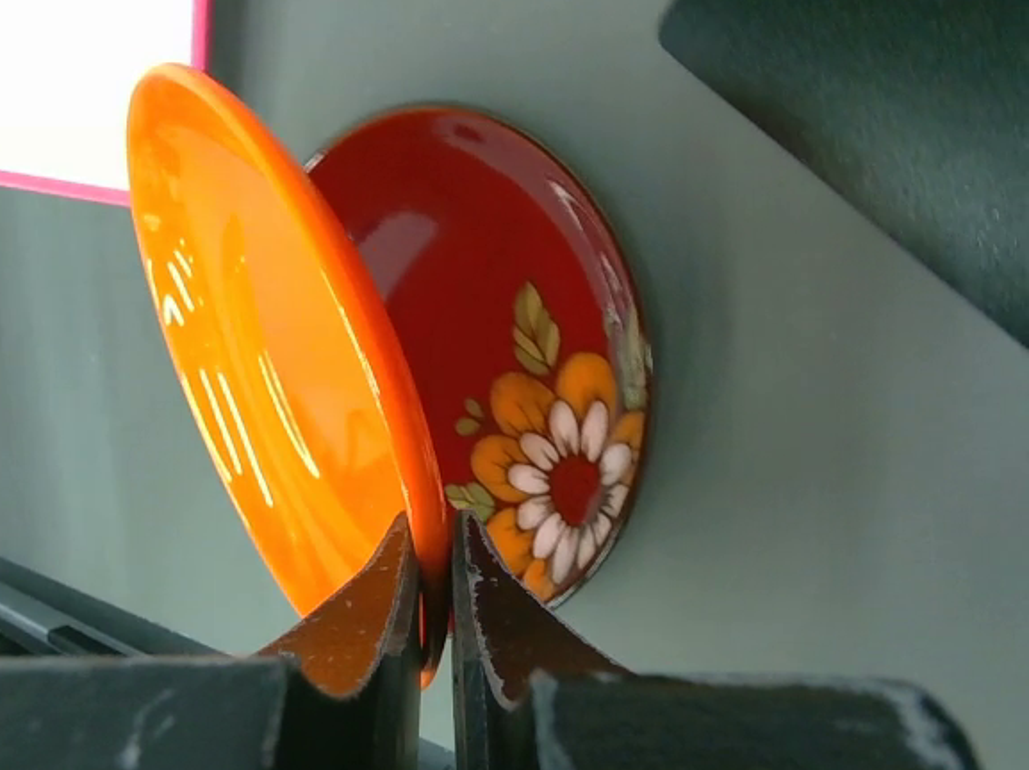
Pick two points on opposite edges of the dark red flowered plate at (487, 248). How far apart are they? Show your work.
Actual span ≈ 12.8 cm
Edges: (420, 109), (608, 550)
Span in the image = sqrt((608 - 420)^2 + (550 - 109)^2) = 479 px
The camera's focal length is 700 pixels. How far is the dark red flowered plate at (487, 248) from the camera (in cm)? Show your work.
Depth = focal length * actual span / span in the image = 700 * 12.8 / 479 = 18.7 cm
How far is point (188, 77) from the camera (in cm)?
12.9
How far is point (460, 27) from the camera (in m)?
0.204
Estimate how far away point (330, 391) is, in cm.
18.0
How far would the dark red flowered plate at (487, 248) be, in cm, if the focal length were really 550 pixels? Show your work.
Depth = focal length * actual span / span in the image = 550 * 12.8 / 479 = 14.7 cm
